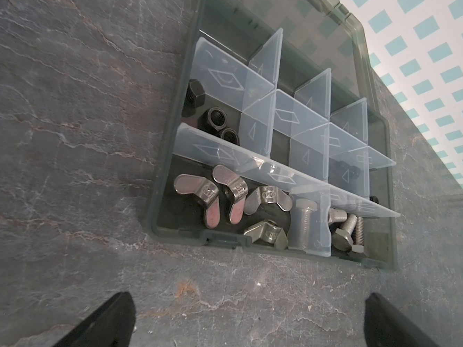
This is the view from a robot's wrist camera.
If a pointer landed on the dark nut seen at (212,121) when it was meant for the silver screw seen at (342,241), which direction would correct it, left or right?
right
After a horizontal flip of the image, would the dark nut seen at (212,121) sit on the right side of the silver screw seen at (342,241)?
yes
